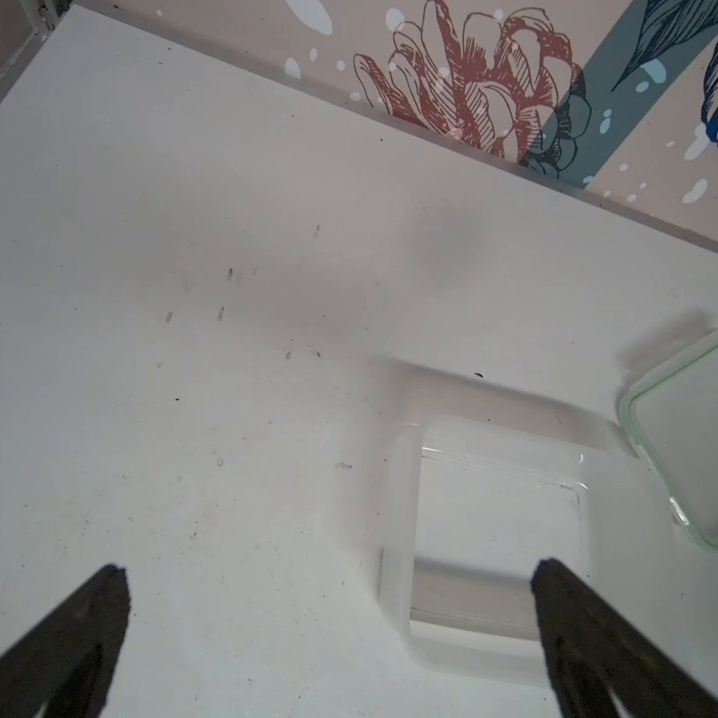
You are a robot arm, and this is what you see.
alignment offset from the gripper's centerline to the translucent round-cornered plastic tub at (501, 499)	0.148 metres right and 0.164 metres down
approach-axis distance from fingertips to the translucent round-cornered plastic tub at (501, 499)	0.183 metres
